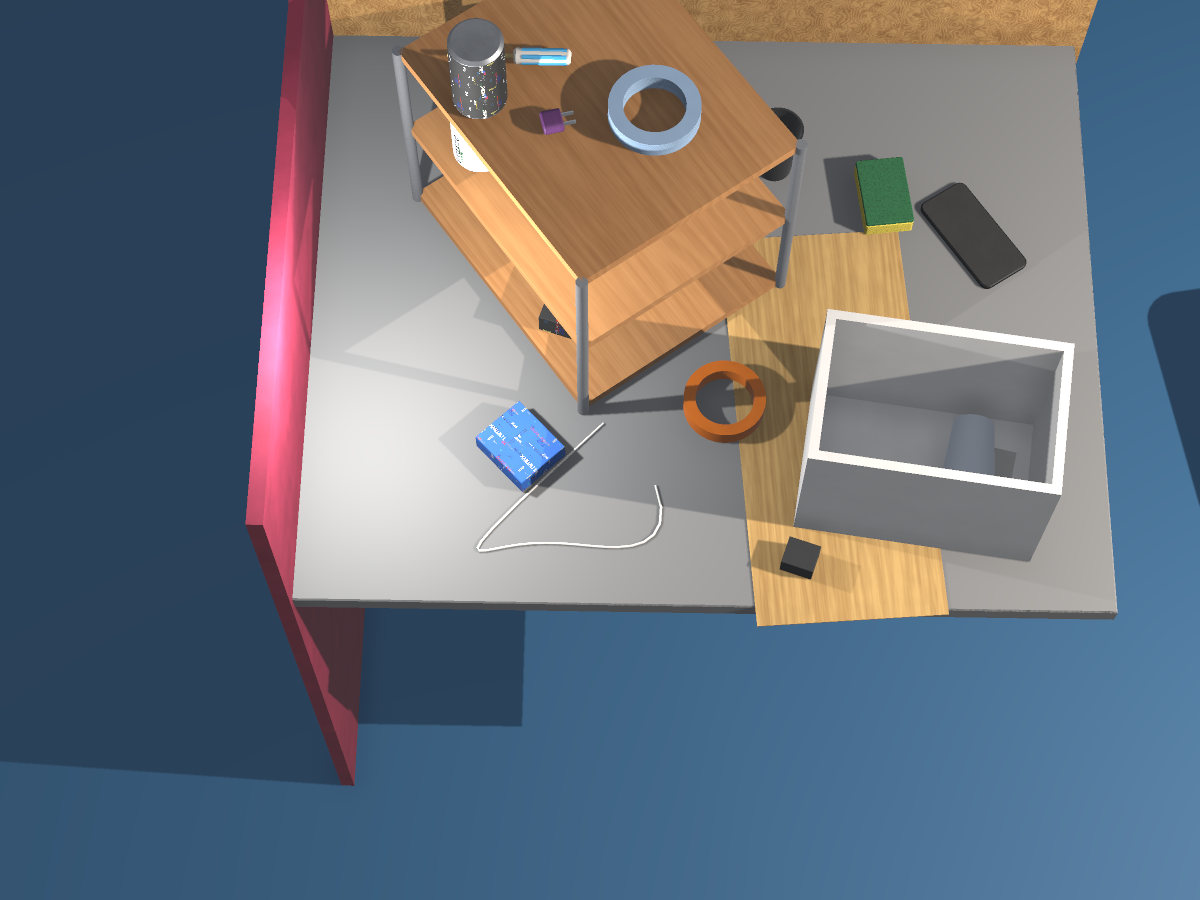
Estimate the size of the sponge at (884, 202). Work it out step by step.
Real size ~ 10.5 cm
Endpoints: (877, 159), (890, 232)
Size in the image = sqrt((890 - 877)**2 + (232 - 159)**2) = 74 px
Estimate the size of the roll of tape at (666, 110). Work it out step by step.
Real size ~ 10.9 cm
Endpoints: (608, 110), (700, 110)
Size in the image = 700 - 608 = 92 px
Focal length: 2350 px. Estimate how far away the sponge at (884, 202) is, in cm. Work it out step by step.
Depth = focal length * real size / size in the image = 2350 * 10.5 / 74 = 333.4 cm
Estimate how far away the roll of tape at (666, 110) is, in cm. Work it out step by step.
Depth = focal length * real size / size in the image = 2350 * 10.9 / 92 = 278.4 cm
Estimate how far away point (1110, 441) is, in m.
3.936
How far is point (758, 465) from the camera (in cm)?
301.3
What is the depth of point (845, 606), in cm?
293.6
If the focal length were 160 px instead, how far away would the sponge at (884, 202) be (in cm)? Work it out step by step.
Depth = focal length * real size / size in the image = 160 * 10.5 / 74 = 22.7 cm
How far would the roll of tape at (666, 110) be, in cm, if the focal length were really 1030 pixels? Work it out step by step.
Depth = focal length * real size / size in the image = 1030 * 10.9 / 92 = 122.0 cm
